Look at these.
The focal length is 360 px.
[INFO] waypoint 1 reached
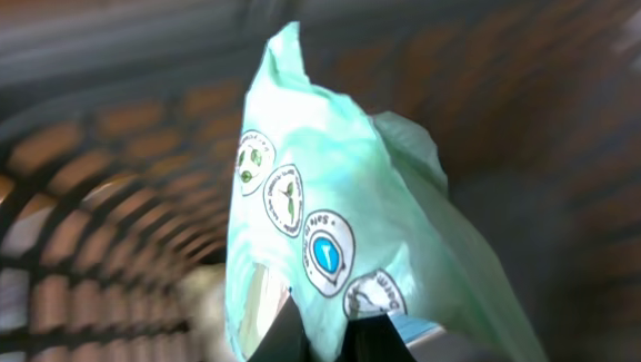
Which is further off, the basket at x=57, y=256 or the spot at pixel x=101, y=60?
basket at x=57, y=256
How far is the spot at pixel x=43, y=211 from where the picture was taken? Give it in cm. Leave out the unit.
18.2
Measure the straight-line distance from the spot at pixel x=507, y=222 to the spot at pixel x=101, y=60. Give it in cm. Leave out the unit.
36.7
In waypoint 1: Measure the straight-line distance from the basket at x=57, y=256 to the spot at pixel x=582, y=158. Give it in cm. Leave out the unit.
37.5
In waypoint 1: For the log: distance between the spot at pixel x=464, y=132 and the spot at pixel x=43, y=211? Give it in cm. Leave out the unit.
27.7
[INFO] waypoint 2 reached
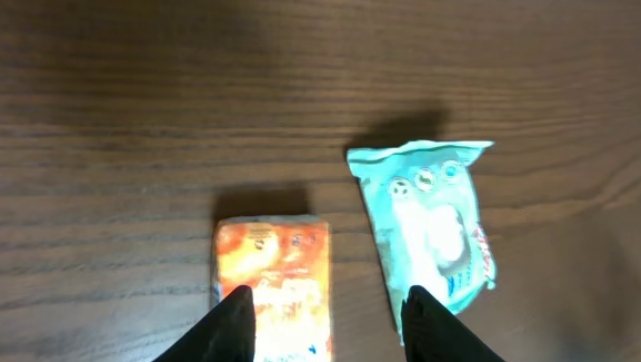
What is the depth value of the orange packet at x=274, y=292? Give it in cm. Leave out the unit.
16.2
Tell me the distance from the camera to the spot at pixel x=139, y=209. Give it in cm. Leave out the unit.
16.4
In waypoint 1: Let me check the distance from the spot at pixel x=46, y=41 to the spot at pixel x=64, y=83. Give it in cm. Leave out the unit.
1.9
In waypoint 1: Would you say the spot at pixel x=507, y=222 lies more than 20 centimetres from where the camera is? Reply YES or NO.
YES
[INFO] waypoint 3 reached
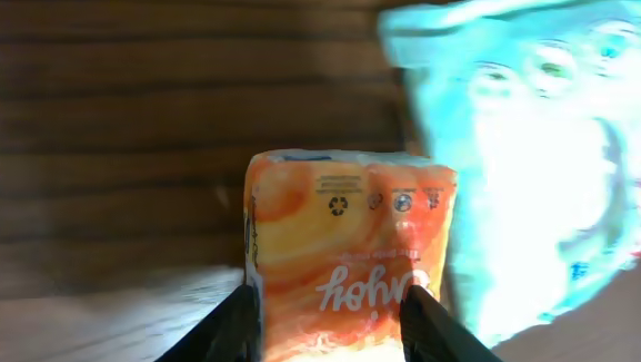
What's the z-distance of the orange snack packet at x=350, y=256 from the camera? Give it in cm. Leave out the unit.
8.4
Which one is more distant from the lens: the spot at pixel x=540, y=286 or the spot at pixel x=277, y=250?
spot at pixel x=540, y=286
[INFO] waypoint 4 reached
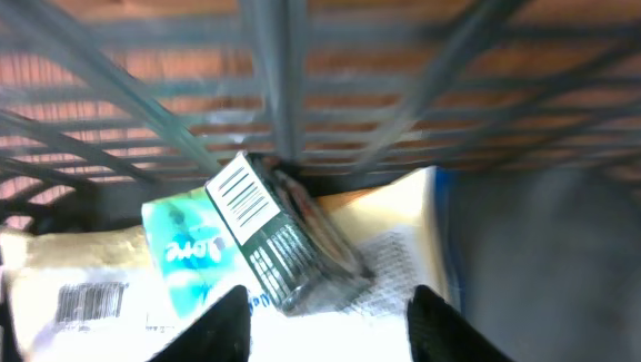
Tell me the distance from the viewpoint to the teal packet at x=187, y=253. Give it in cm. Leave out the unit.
15.2
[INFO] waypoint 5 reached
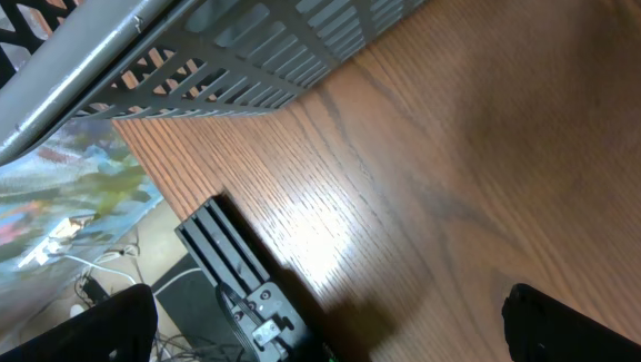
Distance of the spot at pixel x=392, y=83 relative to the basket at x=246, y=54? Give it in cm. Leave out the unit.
19.6
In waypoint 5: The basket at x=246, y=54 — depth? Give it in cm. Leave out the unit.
17.6
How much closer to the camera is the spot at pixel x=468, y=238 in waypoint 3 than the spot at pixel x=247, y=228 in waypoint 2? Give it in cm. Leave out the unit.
5.7
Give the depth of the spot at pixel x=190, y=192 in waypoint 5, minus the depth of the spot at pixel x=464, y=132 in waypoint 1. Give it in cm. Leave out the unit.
11.6
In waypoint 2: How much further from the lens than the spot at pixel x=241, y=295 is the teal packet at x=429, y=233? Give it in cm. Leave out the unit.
11.2
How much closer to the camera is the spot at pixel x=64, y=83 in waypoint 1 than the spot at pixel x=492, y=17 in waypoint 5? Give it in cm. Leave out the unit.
17.3
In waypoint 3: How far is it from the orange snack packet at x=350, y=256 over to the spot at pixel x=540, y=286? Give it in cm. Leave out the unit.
6.8
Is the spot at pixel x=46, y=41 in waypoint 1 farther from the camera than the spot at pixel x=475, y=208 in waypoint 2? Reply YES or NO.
NO
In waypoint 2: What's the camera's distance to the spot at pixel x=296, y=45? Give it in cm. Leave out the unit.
19.0
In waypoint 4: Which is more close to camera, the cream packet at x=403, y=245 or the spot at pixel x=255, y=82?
spot at pixel x=255, y=82
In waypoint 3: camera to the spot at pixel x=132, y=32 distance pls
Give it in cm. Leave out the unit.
8.4
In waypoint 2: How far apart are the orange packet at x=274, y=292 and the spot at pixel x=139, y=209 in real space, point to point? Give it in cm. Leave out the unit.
7.1
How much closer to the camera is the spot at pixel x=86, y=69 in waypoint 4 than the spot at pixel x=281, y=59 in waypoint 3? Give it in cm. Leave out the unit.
2.6
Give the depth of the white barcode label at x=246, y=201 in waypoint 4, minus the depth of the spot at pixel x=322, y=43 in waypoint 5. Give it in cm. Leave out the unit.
-9.9
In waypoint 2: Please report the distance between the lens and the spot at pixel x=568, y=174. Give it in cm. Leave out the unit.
30.1
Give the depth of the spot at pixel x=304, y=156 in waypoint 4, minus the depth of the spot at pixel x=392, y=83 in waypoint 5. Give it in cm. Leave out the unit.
-19.1
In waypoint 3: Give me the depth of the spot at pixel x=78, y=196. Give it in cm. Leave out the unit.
8.8
